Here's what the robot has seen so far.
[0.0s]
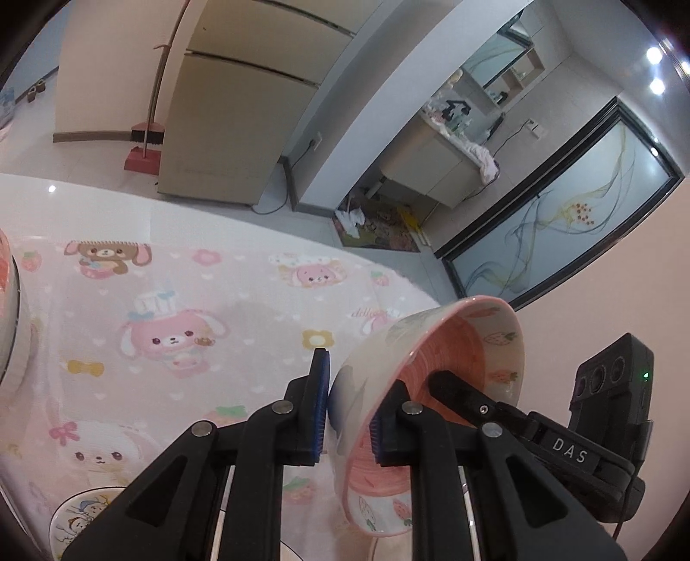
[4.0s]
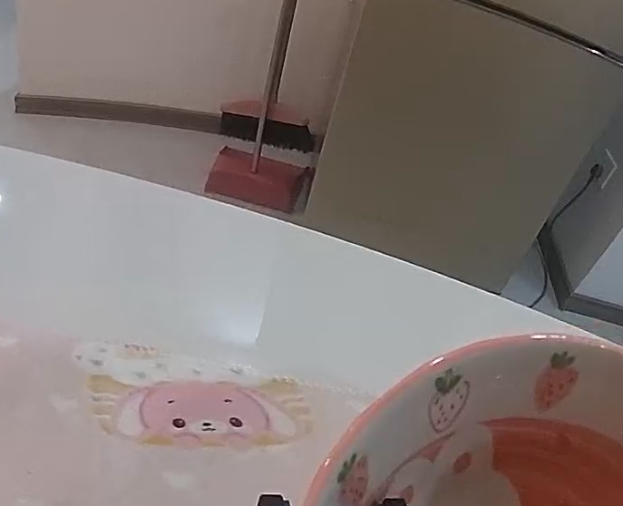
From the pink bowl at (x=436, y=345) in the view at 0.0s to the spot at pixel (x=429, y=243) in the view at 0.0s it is 212.7 cm.
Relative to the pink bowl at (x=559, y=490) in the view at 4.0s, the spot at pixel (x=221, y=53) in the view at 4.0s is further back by 129.5 cm.
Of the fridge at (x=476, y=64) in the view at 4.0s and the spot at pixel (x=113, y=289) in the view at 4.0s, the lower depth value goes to the spot at pixel (x=113, y=289) in the view at 4.0s.
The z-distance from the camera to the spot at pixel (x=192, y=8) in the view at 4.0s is 134.0 cm.
